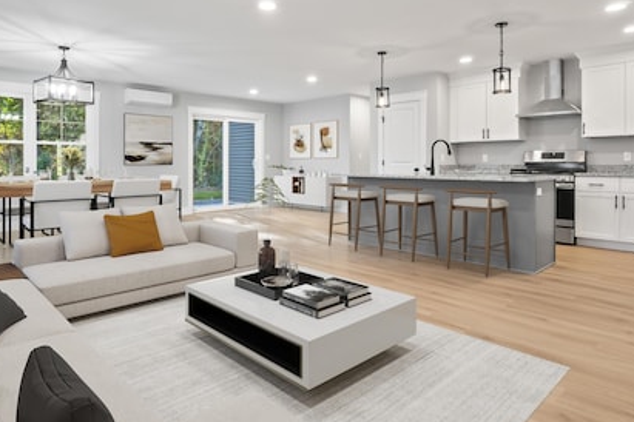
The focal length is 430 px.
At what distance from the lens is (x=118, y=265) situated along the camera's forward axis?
3.11 meters

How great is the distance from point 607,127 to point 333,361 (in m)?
5.35

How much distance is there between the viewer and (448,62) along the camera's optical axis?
6081 millimetres

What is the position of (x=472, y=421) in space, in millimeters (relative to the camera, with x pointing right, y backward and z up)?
(673, -2002, -905)

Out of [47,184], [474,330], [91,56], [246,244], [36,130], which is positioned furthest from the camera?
[36,130]

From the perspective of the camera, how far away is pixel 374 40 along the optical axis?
502cm

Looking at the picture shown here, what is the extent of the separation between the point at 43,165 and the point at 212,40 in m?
3.88

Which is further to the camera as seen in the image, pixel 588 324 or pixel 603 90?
pixel 603 90

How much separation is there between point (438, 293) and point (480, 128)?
3.86 meters

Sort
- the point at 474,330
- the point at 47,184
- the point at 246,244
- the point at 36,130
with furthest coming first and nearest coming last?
the point at 36,130 → the point at 47,184 → the point at 246,244 → the point at 474,330

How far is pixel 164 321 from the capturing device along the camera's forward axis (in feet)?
9.73

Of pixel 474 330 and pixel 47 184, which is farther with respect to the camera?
pixel 47 184

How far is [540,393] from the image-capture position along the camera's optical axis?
223cm

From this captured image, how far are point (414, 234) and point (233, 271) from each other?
6.58ft

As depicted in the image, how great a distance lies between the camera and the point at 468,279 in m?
4.14

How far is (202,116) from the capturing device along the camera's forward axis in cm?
876

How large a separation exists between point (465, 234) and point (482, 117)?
2.80 meters

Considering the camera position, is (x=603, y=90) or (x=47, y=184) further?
(x=603, y=90)

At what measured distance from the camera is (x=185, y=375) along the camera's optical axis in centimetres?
232

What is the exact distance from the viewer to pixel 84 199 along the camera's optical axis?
191 inches

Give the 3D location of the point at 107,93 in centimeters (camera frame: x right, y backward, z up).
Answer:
(-368, -722, 208)

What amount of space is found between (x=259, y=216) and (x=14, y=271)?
4.70m

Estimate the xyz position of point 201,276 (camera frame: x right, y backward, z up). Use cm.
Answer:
(-93, -345, -51)
